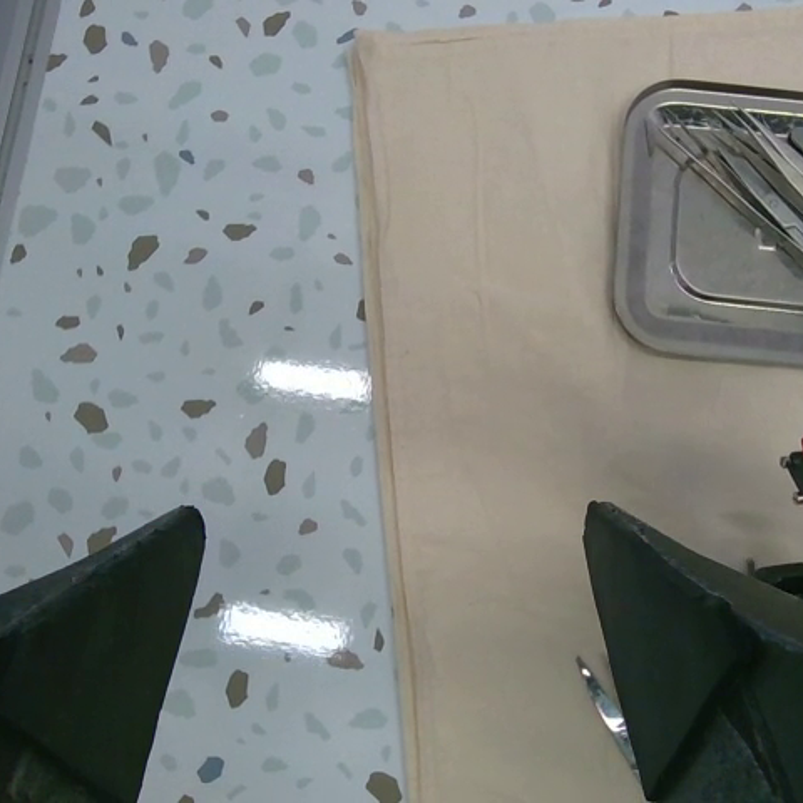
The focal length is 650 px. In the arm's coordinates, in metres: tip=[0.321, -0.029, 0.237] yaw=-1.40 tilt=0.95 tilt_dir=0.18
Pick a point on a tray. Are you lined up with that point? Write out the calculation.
Tray: pixel (708, 291)
Spot straight below the gripper: (415, 494)
Error right in the picture: about 0.172 m
Error up in the picture: about 0.119 m
Picture right, in the arm's axes = (cos(yaw), sin(yaw)) = (cos(-1.40), sin(-1.40)) = (0.170, -0.985)
Picture up, in the arm's axes = (-sin(yaw), cos(yaw)) = (0.985, 0.170)
Move = error right * picture right + error up * picture up = 0.172 * (0.170, -0.985) + 0.119 * (0.985, 0.170) = (0.146, -0.149) m
New position = tip + move = (0.321, -0.029) + (0.146, -0.149) = (0.467, -0.178) m
Distance to move = sqrt(0.146^2 + (-0.149)^2) = 0.209 m
Lined up (within 0.02 m)? 0.209 >= 0.02, so no
